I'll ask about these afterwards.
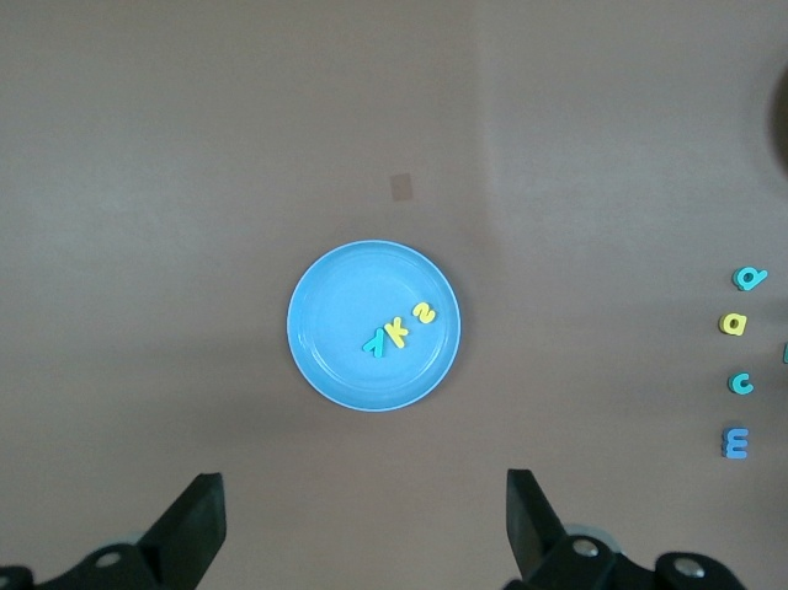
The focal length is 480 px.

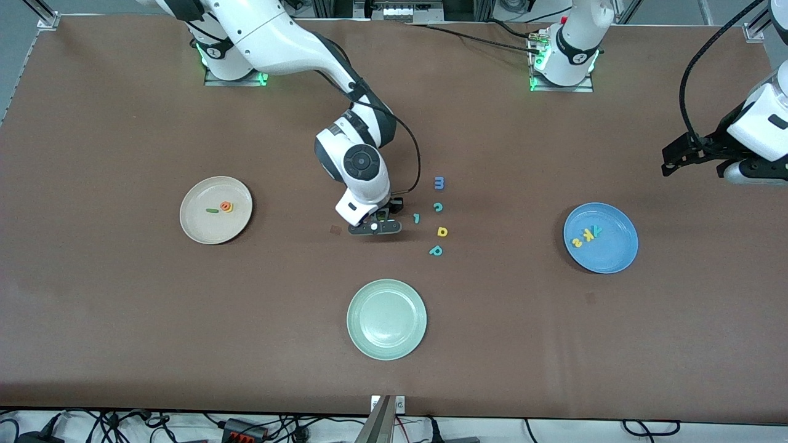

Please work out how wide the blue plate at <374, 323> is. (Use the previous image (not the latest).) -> 19.9 centimetres
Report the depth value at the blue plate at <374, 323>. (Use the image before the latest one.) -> 56.2 centimetres
